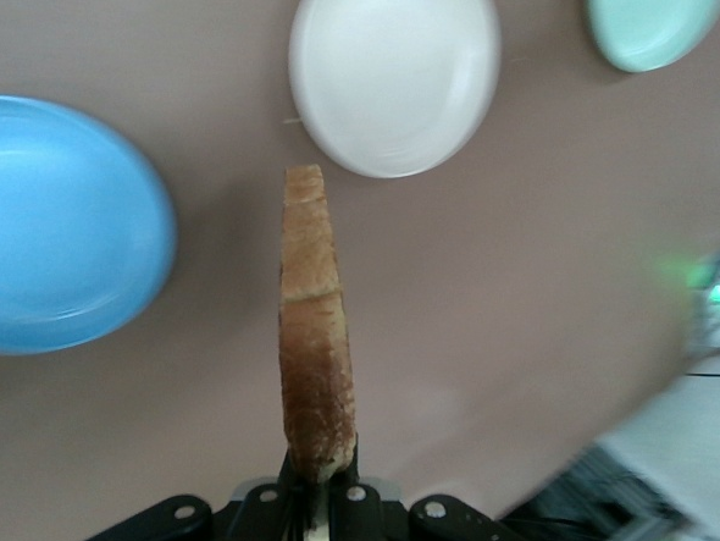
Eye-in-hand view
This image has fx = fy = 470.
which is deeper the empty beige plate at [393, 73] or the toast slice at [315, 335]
the empty beige plate
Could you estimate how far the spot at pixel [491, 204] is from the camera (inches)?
approx. 22.3 inches
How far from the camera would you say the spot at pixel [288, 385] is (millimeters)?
approx. 111 millimeters
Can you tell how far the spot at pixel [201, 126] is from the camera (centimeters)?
approx. 40.0 centimeters
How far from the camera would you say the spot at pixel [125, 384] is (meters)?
approx. 0.453 meters
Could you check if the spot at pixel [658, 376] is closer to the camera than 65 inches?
yes
